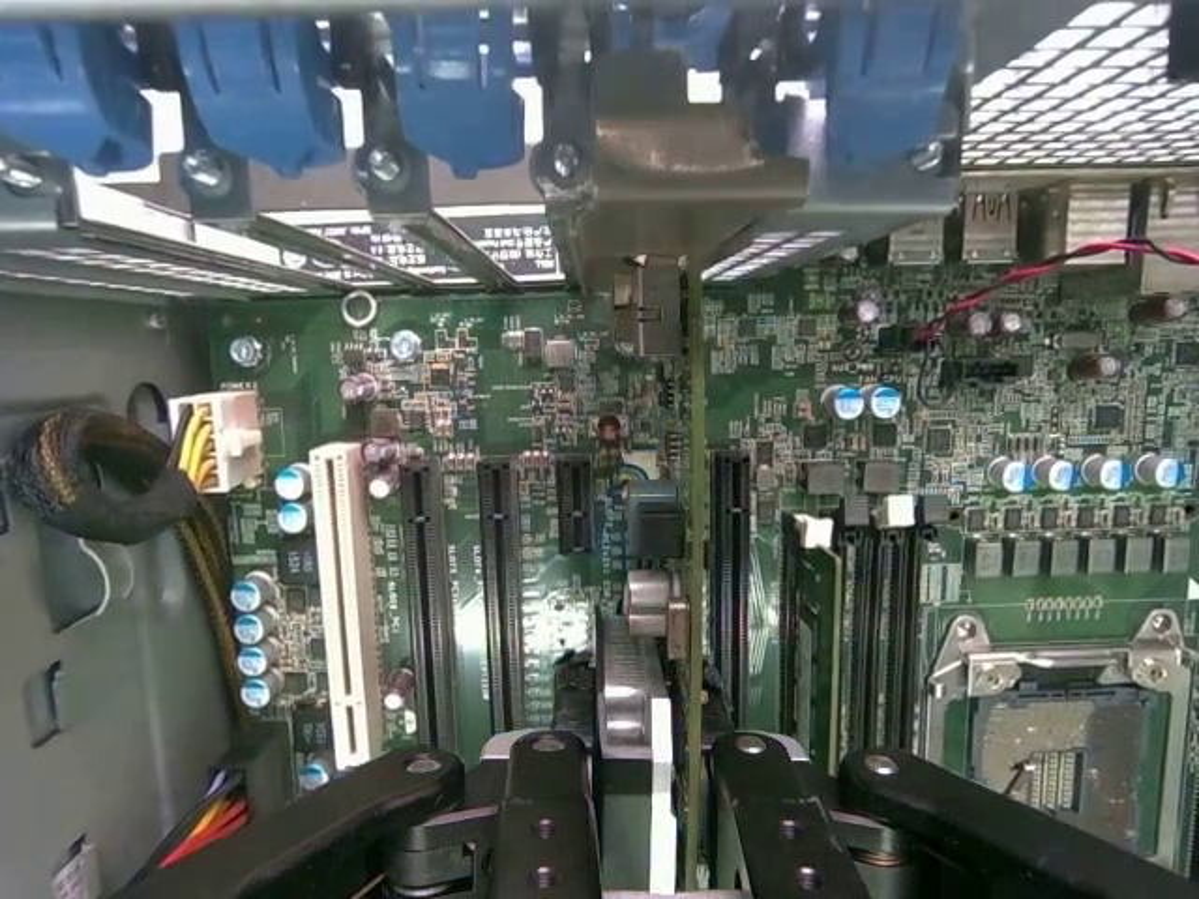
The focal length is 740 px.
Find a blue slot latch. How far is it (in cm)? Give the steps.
Position in the image: (459, 85)
Edges: (397, 99), (511, 89)
Size in the image = √((511 - 397)² + (99 - 89)²) = 114 px
Physical size ≈ 1.1 cm
Distance from the camera = focal length · physical size / size in the image = 740 · 1.1 / 114 = 7.1 cm
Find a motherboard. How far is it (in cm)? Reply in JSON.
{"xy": [1050, 375], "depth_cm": 19.6}
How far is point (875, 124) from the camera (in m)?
0.074
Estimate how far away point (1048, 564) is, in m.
0.197
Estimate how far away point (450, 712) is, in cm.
20.5
